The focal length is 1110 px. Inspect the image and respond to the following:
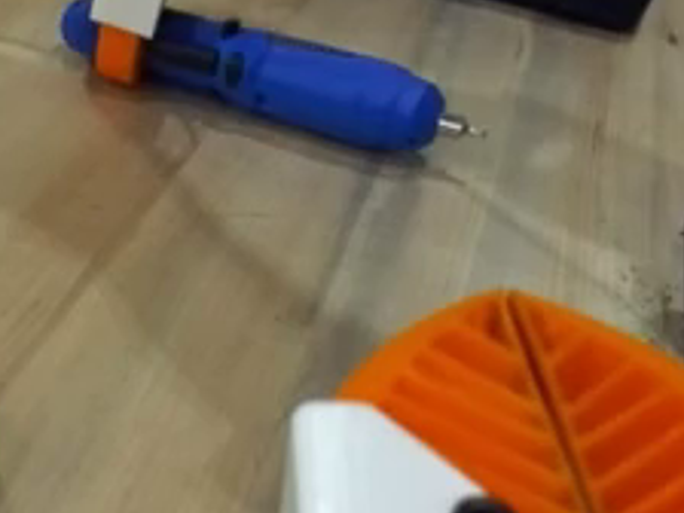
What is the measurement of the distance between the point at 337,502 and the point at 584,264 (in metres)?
0.45

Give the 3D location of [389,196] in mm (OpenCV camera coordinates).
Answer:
(22, -28, 538)

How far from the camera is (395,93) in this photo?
1.788ft

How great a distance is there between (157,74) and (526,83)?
0.23 meters

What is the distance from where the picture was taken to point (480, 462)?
0.339 ft

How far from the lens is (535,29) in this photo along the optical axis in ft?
2.44

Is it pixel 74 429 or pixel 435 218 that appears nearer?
pixel 74 429

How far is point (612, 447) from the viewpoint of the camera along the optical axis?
0.361 feet

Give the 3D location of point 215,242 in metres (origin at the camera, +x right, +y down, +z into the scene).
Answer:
(-0.055, -0.006, 0.478)

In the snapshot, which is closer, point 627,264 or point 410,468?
point 410,468

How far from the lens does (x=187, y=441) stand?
38.5cm

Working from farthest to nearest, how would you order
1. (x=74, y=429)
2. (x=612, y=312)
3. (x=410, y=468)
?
(x=612, y=312) > (x=74, y=429) > (x=410, y=468)

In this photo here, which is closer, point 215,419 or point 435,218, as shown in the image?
point 215,419

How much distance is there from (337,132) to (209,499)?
23.8 centimetres

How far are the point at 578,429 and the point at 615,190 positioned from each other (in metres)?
0.49

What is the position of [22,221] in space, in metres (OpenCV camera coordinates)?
(-0.136, -0.015, 0.464)

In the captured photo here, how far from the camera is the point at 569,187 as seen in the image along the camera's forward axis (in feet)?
1.90

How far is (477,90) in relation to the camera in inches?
25.70

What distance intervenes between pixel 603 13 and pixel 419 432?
2.284 feet

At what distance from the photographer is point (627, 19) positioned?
76.0 centimetres

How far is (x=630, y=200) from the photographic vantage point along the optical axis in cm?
58.3

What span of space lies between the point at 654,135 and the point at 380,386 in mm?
569

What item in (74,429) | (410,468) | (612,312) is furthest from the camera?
(612,312)
